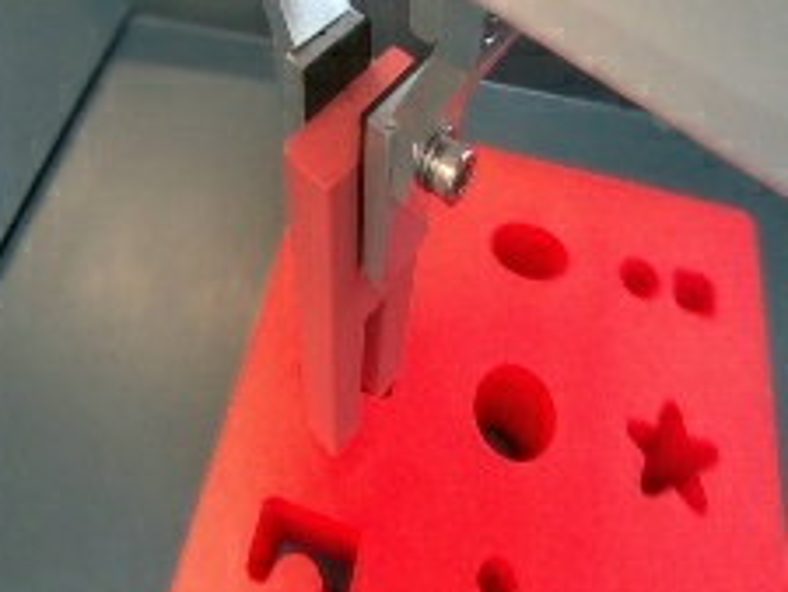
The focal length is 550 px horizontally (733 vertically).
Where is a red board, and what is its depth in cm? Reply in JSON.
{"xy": [562, 506], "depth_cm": 22.3}
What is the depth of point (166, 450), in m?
0.293
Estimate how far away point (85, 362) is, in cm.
31.5
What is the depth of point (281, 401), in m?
0.246
